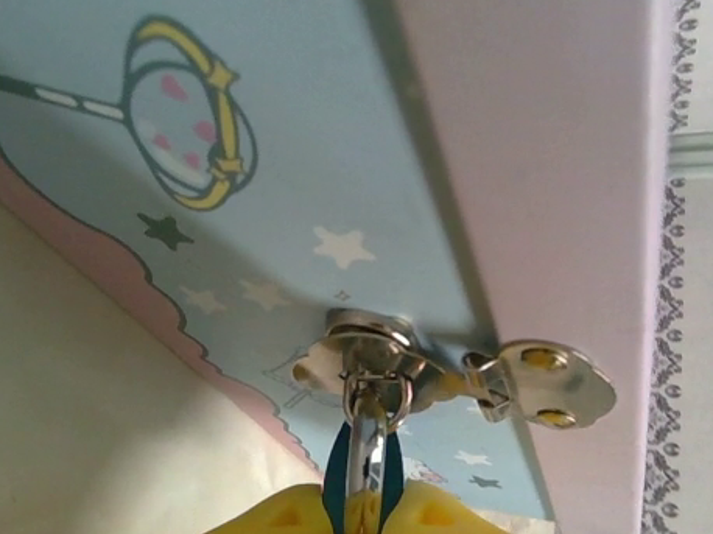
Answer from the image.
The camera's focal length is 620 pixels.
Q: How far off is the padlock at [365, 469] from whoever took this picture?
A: 8 cm
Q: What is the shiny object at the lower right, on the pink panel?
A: It is a hinged metal plate that is part of a latch.
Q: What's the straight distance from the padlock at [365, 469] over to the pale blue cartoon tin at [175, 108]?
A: 5 cm
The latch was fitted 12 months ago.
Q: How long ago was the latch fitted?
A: The latch was fitted 12 months ago.
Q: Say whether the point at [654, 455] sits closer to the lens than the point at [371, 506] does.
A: no
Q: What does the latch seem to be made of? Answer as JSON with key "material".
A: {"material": "metal"}
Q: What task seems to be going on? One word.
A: Unlocking
